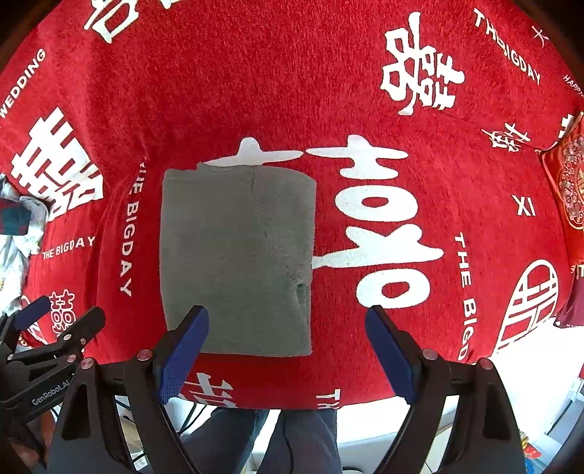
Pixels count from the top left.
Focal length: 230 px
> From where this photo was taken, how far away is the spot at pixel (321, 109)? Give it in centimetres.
32.0 centimetres
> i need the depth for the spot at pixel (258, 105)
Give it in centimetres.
30.4 centimetres
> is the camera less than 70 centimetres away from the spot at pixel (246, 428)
yes
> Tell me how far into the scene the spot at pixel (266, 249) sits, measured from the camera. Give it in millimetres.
277 millimetres
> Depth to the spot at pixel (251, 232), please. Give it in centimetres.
28.3 centimetres
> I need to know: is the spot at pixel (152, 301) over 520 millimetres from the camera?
no
